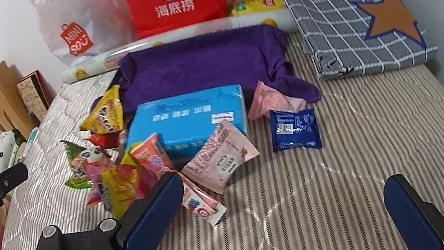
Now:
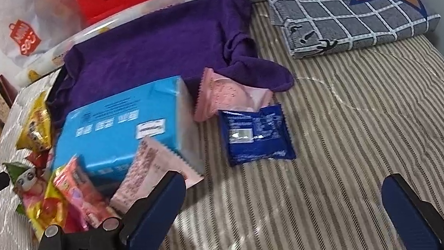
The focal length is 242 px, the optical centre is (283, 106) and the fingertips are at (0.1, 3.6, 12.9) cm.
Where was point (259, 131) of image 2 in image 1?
[298, 126]
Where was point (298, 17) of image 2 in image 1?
[324, 48]
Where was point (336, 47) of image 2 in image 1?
[353, 72]
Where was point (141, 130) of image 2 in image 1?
[215, 118]
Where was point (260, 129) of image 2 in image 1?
[299, 124]
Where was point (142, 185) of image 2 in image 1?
[214, 155]
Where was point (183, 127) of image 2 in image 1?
[245, 119]
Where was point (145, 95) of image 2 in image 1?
[215, 95]
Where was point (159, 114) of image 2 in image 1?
[228, 109]
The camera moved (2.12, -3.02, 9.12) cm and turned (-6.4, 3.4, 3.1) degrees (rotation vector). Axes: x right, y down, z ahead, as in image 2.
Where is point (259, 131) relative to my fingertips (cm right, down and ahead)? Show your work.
Match in image 1: (298, 126)
Lens distortion: small
Corrected for the turn = (298, 126) rotated by (6.4, -3.4, -3.1) degrees = (284, 98)
Disparity in y = 98 - 131 = -33 px
Pixels from centre = 98 - 106 = -8 px
Depth = (focal length · move down - pixels from centre · move ahead) / disparity = (242 · (-3.02) - (-8) · 9.12) / (-33) = (-730.84 - (-72.96)) / (-33) = -657.88 / (-33) = 19.9 cm
Right of the camera = (x - centre x) · depth / focal length = (259 - 283) · 19.9 / 242 = -2.0 cm
Down from the camera = (y - centre y) · depth / focal length = (131 - 106) · 19.9 / 242 = 2.1 cm
From the fingertips = (right, down, depth) - fingertips = (-2.0, 2.1, 19.9) - (0.1, 3.6, 12.9) = (-2.1, -1.5, 7.0) cm
Between the fingers? no
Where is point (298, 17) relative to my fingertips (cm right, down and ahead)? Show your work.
Match in image 1: (324, 48)
Lens distortion: small
Corrected for the turn = (324, 48) rotated by (6.4, -3.4, -3.1) degrees = (306, 17)
Disparity in x = 306 - 298 = 8 px, too small to triangulate
Depth by eye ≈ 28.7 cm
Right of the camera ≈ 1.8 cm
Down from the camera ≈ -11.1 cm
From the fingertips = (right, down, depth) - fingertips = (1.8, -11.1, 28.7) - (0.1, 3.6, 12.9) = (1.7, -14.7, 15.8) cm
Between the fingers? no
